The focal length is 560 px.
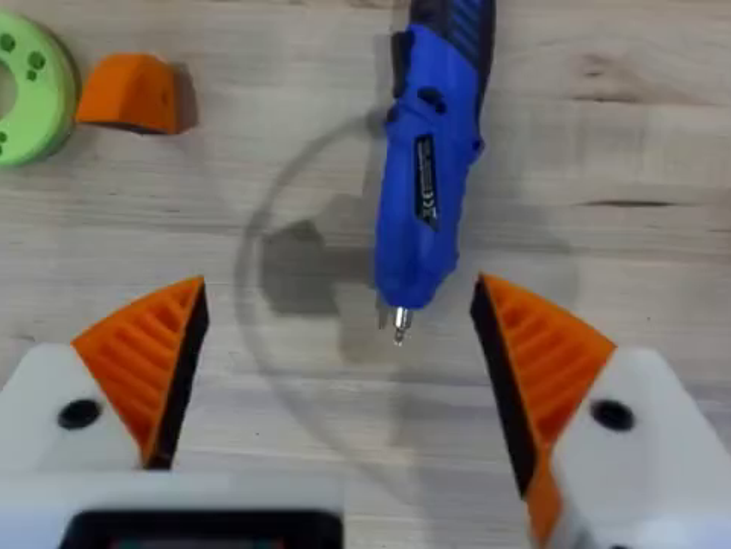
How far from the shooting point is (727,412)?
0.371 m

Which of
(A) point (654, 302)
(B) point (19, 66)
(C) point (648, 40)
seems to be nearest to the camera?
(B) point (19, 66)

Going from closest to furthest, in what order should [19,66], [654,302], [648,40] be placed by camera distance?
1. [19,66]
2. [648,40]
3. [654,302]

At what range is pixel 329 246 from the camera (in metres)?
0.345

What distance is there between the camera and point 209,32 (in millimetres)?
320

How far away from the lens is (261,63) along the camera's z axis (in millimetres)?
324

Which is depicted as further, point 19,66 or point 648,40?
point 648,40

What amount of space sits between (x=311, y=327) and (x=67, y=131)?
190 mm

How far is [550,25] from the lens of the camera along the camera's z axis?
325mm

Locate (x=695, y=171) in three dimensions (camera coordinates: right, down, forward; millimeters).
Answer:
(195, -61, 342)

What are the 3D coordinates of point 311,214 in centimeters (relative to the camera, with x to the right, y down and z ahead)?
(-3.4, -3.7, 34.1)

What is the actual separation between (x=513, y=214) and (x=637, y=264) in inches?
3.25

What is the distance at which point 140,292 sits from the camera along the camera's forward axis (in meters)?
0.348

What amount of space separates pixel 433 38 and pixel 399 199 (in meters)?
0.084

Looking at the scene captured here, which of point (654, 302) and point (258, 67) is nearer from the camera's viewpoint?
point (258, 67)

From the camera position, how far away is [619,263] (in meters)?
0.351

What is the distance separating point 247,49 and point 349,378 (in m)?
0.212

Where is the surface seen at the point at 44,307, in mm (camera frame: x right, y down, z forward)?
(-207, 21, 349)

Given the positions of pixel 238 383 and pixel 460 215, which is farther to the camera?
pixel 238 383

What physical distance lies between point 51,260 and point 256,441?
17.7cm

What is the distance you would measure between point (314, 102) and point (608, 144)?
17.6cm

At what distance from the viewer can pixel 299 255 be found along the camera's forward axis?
34.6cm

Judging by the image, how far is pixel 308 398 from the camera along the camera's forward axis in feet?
1.193
